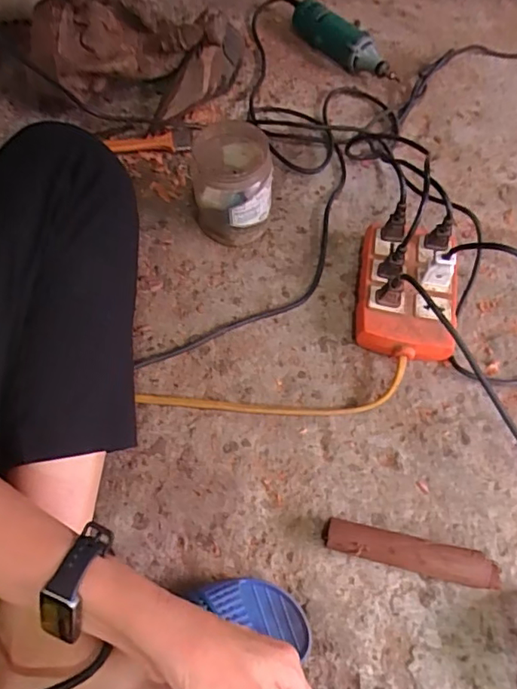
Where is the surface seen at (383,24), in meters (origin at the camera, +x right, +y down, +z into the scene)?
(0.224, -0.574, 0.955)

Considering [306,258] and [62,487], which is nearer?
[62,487]

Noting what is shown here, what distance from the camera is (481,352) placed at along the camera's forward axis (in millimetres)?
609

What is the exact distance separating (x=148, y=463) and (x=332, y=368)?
21.9 centimetres

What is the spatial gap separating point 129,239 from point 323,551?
1.082 feet

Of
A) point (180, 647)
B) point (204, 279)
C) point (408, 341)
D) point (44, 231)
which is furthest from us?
point (204, 279)

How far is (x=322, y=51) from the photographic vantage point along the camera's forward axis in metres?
0.826

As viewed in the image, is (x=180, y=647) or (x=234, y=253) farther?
(x=234, y=253)

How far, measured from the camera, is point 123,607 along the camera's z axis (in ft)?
0.992

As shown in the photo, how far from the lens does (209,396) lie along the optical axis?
57.0 centimetres

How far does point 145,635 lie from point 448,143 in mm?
750

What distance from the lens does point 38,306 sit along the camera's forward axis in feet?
1.256

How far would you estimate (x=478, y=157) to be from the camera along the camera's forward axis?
30.39 inches

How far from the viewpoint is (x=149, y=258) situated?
0.648 metres

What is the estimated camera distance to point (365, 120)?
794 millimetres

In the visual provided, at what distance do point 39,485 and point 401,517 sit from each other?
329 mm

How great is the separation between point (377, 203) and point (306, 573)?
0.476 m

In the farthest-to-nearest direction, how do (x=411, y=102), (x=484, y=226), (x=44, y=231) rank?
(x=411, y=102), (x=484, y=226), (x=44, y=231)

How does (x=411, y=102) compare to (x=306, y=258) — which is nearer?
(x=306, y=258)

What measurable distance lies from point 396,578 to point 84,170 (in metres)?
0.434

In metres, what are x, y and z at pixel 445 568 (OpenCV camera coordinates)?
(0.166, 0.198, 0.470)

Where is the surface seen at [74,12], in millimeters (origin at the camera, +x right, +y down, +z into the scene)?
(-240, -433, 694)

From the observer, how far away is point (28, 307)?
14.69 inches
